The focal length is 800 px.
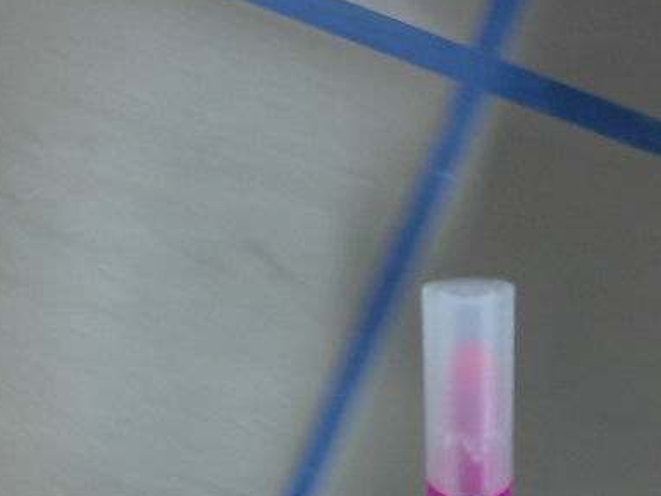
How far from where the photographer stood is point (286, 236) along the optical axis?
254 millimetres

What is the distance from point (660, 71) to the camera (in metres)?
0.235

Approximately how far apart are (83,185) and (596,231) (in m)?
0.159

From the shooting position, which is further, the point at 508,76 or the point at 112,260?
the point at 112,260

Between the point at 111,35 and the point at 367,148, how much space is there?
80 millimetres

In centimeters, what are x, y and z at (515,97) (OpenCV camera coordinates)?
(5.5, -4.5, 24.0)

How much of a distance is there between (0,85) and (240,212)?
77mm

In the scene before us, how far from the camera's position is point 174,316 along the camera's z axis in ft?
0.861

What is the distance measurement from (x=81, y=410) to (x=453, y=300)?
178 mm

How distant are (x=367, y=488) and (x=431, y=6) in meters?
0.159

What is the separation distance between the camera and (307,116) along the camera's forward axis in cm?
24.5

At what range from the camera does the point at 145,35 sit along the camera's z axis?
243 mm

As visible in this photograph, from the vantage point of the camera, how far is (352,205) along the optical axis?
0.822 feet

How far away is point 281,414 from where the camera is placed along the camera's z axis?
0.269 metres

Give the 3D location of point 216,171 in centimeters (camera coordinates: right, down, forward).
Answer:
(-3.5, -2.3, 25.1)

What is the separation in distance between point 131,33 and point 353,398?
0.131 meters

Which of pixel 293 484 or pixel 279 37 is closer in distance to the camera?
pixel 279 37

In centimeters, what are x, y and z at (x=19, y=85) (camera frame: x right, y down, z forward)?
(-9.0, -4.7, 24.8)

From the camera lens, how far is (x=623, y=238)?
24.7cm

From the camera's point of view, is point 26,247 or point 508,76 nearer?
point 508,76

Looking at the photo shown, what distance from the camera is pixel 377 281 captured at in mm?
256
